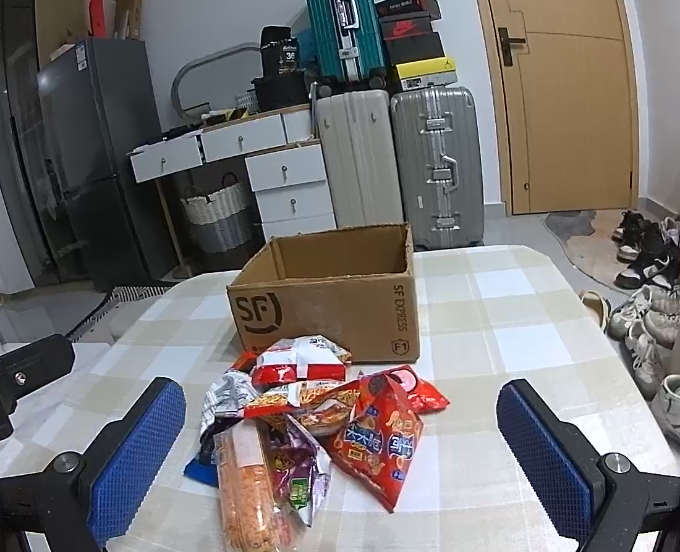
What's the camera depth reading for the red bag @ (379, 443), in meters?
0.28 meters
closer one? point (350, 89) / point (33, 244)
Point (350, 89)
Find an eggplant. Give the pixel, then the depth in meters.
No eggplant in view
